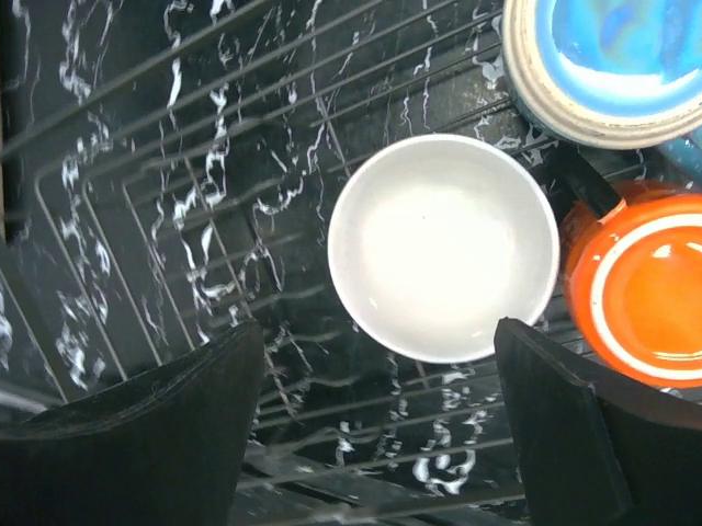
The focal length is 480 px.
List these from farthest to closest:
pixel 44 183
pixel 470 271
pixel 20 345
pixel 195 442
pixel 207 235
pixel 20 345 > pixel 44 183 > pixel 207 235 > pixel 470 271 > pixel 195 442

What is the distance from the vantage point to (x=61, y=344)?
0.454 m

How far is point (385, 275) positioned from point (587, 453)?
0.635 feet

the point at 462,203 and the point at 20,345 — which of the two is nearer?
the point at 462,203

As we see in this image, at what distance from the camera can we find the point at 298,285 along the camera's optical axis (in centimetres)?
36.1

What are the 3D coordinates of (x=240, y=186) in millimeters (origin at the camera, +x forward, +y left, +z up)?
(358, 80, 56)

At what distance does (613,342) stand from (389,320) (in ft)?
0.363

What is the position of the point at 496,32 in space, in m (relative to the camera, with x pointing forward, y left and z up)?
(0.278, -0.087, 0.138)

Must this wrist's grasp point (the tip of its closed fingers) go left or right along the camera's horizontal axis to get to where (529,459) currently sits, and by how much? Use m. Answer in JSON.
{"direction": "right", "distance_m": 0.040}

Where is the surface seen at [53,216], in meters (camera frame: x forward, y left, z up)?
(0.421, 0.252, 0.040)

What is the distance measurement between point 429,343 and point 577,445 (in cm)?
16.4

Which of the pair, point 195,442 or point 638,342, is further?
point 638,342

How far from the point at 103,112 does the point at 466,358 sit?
0.332 metres

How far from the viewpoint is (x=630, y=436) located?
0.066 m

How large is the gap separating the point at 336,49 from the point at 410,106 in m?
0.062

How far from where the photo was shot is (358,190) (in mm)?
247

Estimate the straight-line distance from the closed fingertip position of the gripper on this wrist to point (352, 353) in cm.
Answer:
21.7

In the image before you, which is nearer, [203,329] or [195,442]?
[195,442]

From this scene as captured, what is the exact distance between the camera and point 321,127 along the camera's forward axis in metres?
0.327

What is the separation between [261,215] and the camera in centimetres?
35.7

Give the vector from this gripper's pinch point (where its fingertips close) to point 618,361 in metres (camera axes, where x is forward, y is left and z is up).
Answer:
(0.043, -0.110, -0.023)

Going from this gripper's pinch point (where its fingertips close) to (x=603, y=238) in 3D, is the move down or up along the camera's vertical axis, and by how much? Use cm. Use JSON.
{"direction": "up", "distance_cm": 2.9}

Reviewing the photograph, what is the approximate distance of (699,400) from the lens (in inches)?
11.30

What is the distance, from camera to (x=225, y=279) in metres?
0.381

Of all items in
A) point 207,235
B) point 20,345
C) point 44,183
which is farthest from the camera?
point 20,345

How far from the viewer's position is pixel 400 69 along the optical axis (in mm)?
301

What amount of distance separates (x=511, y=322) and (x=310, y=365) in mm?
261
